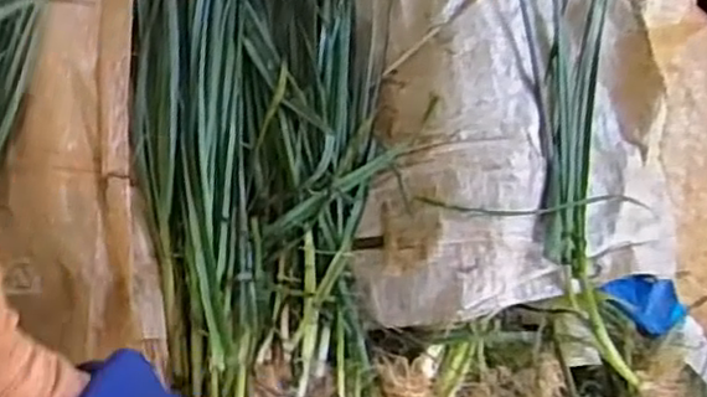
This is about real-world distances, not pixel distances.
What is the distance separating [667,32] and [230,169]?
56.3cm

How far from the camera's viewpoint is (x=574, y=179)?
33.37 inches

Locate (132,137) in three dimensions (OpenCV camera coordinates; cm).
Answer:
(-23.5, -6.5, 85.1)

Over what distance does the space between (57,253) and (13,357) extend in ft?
1.742

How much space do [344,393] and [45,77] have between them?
468mm

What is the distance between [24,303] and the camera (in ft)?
2.597

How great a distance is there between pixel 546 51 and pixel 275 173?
0.321m

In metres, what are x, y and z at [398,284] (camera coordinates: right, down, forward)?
(0.044, 0.085, 0.807)

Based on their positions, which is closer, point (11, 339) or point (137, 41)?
point (11, 339)

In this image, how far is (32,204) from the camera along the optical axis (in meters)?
0.808

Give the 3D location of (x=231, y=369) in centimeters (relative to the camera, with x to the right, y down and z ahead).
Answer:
(-11.6, 16.1, 76.7)

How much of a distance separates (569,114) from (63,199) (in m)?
0.536

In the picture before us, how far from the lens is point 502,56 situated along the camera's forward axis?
2.834 ft

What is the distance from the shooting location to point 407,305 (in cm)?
79.9

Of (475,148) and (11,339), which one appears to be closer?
(11,339)

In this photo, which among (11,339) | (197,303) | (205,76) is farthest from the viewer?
(205,76)

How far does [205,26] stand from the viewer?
0.897 meters

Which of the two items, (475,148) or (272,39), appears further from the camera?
(272,39)

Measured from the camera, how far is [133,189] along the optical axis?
824 mm

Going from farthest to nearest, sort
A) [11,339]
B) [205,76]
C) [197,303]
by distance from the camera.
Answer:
[205,76], [197,303], [11,339]

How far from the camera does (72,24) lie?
91.1cm

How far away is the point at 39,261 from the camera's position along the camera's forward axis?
799 mm

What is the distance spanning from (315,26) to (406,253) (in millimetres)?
282
